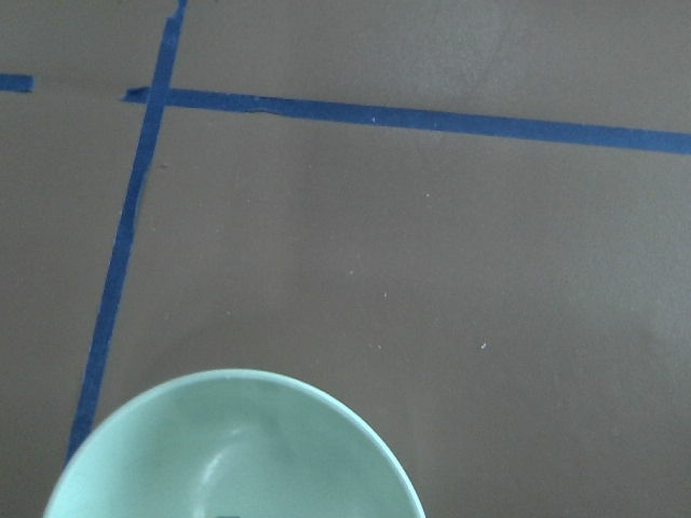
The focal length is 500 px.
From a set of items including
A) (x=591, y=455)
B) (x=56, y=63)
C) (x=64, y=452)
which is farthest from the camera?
(x=56, y=63)

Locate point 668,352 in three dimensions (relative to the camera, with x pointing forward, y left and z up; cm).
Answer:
(21.4, -13.8, -4.1)

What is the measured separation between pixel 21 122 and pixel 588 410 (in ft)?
1.022

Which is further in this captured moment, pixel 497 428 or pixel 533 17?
pixel 533 17

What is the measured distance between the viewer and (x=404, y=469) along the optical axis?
0.703 feet

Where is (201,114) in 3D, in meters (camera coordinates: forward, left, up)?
(0.254, 0.074, 0.072)

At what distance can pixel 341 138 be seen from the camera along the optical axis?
0.244m

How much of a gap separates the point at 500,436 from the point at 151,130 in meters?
0.222

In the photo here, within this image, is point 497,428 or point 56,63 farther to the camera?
point 56,63

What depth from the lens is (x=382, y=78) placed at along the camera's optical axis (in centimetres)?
24.8

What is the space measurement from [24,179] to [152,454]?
0.157 metres

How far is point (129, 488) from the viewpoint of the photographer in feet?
0.672

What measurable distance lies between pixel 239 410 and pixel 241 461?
2.3 centimetres

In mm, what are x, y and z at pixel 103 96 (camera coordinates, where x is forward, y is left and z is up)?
(261, 128, 84)

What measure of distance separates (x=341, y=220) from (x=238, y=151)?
0.063 meters

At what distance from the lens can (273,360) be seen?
8.99 inches

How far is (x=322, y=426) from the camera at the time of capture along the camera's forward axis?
0.218m

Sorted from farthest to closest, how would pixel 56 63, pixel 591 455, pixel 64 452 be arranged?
pixel 56 63 → pixel 64 452 → pixel 591 455

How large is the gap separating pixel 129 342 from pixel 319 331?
0.298ft

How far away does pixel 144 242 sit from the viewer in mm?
245

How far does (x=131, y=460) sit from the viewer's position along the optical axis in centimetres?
20.4

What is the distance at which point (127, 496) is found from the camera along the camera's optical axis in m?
0.205

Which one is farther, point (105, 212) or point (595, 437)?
point (105, 212)
